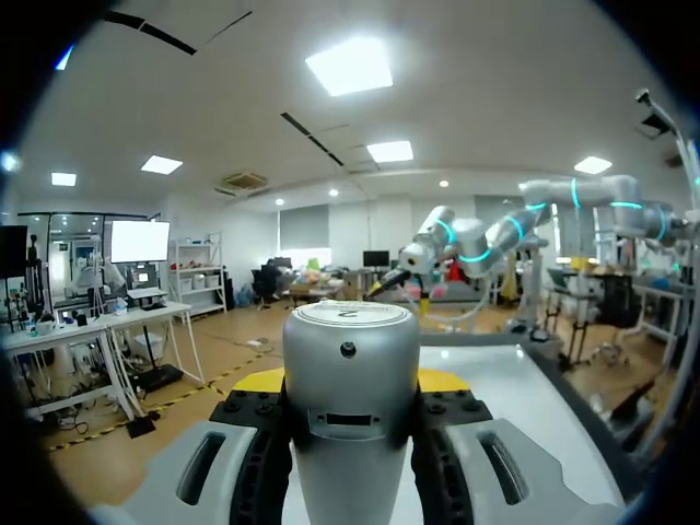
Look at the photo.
Which one is deeper in the image, the point at (338, 436) or the point at (280, 242)? The point at (280, 242).
Camera distance of the probe seen at (350, 372)? (in m) 0.07 meters.
Taking depth into account, what's the distance between the probe seen at (350, 372) and the point at (265, 341)? (in m) 3.18 meters.
The point at (512, 166) or the point at (268, 421), which one's closer? The point at (268, 421).
What's the 3D distance the point at (338, 436) to the point at (280, 242)? (in m) 6.29 meters.
Compared with the point at (257, 199), is the point at (525, 160) farther from the camera? (Y/N) N.
Estimate the camera's range to the point at (265, 341). (in m) 2.86 meters.
